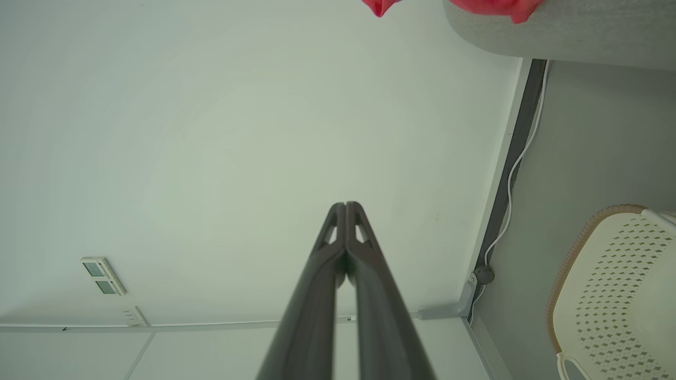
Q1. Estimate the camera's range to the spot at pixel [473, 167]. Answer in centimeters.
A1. 65.7 centimeters

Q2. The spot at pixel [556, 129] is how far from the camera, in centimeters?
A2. 52.3 centimeters

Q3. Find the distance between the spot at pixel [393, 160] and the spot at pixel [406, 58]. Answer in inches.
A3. 9.0 inches

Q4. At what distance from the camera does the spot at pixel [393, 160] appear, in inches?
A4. 25.2 inches

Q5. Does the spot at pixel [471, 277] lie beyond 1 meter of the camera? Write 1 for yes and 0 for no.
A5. 0

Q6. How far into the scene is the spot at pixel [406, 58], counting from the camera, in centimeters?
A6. 53.2 centimeters

